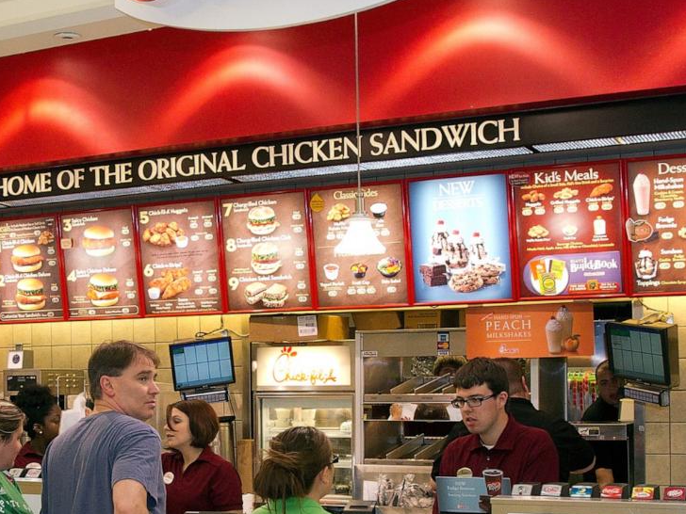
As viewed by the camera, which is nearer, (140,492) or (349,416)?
(140,492)

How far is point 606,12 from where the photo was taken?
504 cm

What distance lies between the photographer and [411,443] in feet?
20.6

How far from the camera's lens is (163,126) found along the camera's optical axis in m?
6.06

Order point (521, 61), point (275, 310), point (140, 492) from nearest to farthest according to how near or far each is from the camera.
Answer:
point (140, 492)
point (521, 61)
point (275, 310)

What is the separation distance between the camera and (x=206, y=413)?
4.92 meters

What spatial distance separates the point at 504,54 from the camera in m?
5.24

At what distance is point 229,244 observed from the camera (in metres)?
6.44

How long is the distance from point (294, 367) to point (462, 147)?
6.13ft

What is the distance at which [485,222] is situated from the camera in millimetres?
5750

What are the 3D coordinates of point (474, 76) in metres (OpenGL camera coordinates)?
(0.61, 0.84, -5.30)

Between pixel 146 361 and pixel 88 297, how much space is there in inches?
146

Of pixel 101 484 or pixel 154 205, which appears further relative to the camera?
pixel 154 205

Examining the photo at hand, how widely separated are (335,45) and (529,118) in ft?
3.44

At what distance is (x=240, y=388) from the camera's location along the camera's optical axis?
22.2 ft

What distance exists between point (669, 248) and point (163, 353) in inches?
130

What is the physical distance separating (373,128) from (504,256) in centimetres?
92

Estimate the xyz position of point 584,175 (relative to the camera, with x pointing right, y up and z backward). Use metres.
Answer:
(1.18, 0.40, -5.54)

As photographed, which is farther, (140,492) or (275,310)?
(275,310)

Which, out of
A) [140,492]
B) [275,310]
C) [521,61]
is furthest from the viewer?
[275,310]

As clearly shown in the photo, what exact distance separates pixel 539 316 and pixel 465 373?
1.56 metres

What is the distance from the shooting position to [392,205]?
19.6 feet

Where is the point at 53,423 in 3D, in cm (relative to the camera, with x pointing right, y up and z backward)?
(-154, -88, -605)
